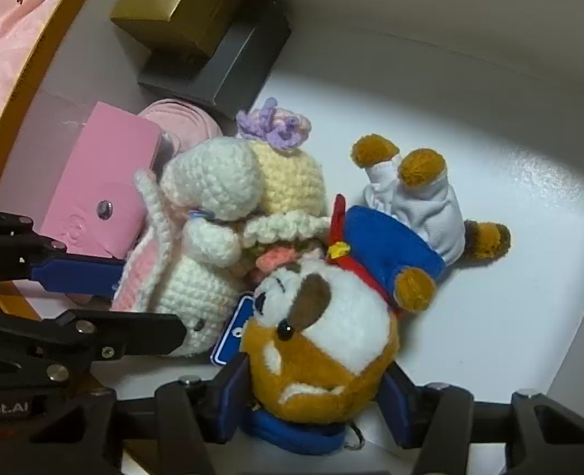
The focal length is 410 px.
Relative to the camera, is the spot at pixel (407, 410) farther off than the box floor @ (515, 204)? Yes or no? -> No.
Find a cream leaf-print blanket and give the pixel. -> No cream leaf-print blanket in this image.
